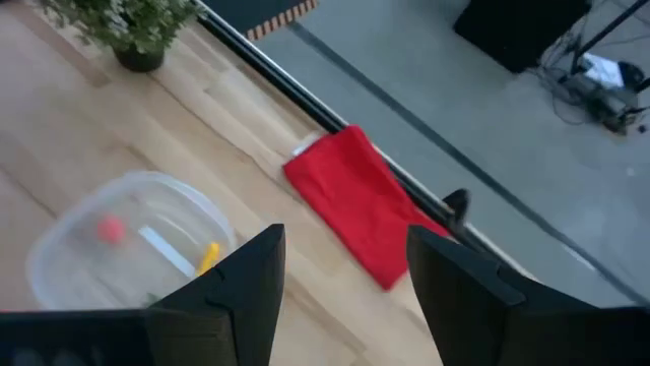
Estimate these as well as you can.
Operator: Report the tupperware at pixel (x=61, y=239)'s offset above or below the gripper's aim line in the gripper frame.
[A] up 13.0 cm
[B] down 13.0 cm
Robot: [B]
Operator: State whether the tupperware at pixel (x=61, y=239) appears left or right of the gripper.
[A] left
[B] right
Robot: [A]
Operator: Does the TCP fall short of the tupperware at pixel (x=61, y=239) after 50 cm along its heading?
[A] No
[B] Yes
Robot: [A]
